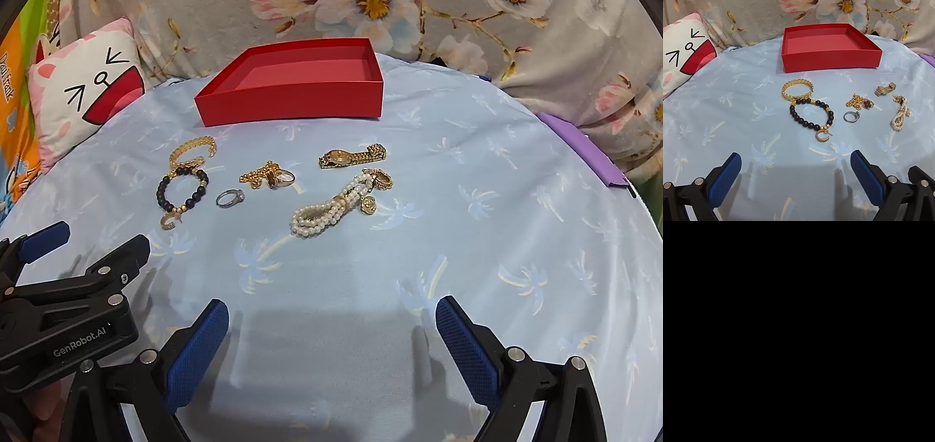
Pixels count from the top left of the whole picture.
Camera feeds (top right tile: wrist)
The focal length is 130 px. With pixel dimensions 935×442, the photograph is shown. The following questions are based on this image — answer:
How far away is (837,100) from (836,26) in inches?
14.44

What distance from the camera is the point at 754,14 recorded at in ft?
1.405

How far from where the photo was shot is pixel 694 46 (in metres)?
0.361

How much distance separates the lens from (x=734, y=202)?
0.106 m

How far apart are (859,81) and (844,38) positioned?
0.841 ft

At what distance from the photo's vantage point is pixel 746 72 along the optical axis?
0.328 metres

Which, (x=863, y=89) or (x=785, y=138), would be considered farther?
(x=863, y=89)

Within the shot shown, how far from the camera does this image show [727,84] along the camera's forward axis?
29.4 cm

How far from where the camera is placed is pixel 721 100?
24.5cm

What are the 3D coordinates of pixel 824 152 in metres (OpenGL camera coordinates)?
(0.030, -0.049, -0.148)

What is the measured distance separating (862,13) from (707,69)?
66.3 centimetres

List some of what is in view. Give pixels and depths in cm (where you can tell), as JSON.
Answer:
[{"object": "silver ring", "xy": [851, 117]}, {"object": "open red box", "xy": [829, 59], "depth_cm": 27.5}, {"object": "black bead bracelet", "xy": [812, 113]}, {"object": "pale blue sheet", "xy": [712, 124], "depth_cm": 19.4}, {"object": "grey floral blanket", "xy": [755, 0]}, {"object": "gold chain", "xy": [854, 101]}]

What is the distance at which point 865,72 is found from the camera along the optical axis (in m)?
0.282

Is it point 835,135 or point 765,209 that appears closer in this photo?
point 765,209

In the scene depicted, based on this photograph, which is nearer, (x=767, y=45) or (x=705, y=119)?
(x=705, y=119)

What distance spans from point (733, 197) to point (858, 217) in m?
0.131

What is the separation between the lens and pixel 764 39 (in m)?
0.532

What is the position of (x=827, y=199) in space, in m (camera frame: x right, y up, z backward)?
(0.029, -0.086, -0.108)
